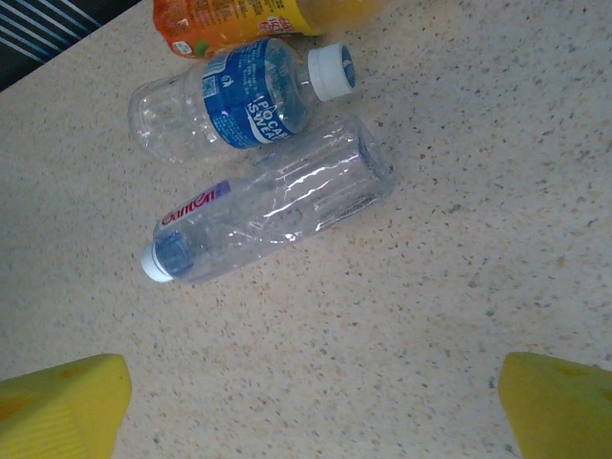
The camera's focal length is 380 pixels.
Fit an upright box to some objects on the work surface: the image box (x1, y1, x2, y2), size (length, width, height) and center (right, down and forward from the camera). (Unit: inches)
clear plastic bottle: [142, 118, 392, 283], [6.9, 2.0, 2.1], [-1.3, -0.2, 9.7] in
clear plastic bottle: [129, 38, 357, 163], [6.2, 2.1, 2.5], [-1.6, -3.2, 10.2] in

